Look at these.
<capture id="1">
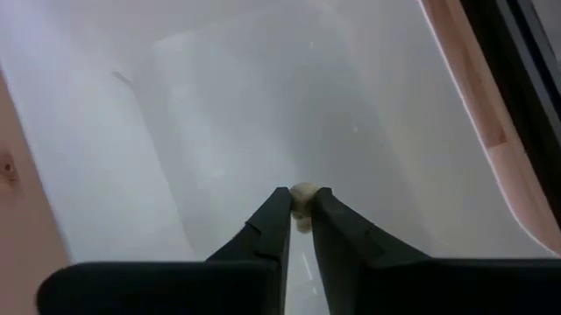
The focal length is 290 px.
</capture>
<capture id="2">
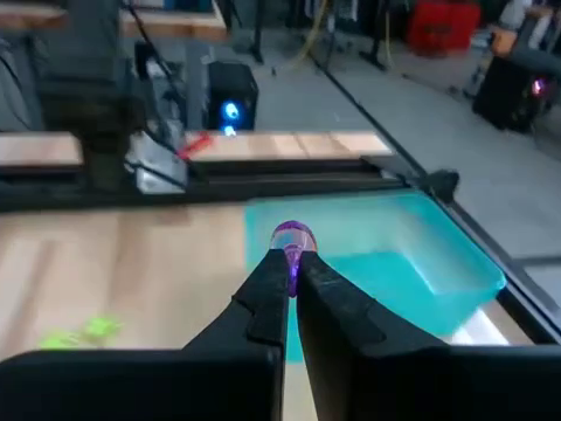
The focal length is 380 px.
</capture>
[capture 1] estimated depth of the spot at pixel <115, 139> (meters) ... 0.15
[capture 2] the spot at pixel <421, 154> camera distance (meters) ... 2.54
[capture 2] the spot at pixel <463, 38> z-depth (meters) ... 4.71
